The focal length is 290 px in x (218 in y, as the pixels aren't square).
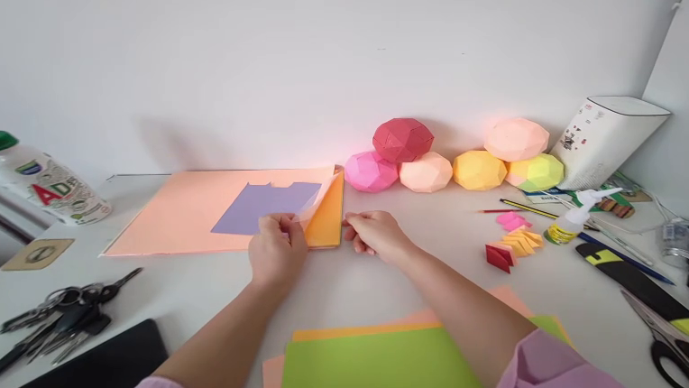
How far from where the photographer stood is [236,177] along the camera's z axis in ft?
1.826

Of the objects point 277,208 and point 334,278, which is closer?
point 334,278

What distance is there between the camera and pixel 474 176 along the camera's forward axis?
0.469m

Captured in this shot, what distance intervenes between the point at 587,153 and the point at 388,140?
0.331 m

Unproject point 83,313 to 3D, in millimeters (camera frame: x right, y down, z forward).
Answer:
(-282, 166, 383)

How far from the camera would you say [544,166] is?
1.451 feet

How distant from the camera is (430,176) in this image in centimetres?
46.1

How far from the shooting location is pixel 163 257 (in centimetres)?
45.6

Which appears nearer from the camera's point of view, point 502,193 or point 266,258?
point 266,258

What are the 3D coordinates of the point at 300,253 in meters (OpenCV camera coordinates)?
(-0.052, 0.092, 0.379)

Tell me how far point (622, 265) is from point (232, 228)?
21.83 inches

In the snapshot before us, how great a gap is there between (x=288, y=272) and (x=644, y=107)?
57.6 centimetres

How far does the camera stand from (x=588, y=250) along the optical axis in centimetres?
40.1

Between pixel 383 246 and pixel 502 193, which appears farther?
pixel 502 193

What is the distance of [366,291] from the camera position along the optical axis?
0.382 meters

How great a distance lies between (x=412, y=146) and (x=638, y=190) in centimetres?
46.4

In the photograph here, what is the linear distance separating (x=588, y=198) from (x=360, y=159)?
0.323 metres

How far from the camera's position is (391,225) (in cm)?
38.9

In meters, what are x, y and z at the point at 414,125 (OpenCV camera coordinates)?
(0.103, -0.134, 0.403)

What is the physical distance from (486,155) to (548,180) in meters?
0.116

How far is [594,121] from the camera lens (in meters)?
0.391
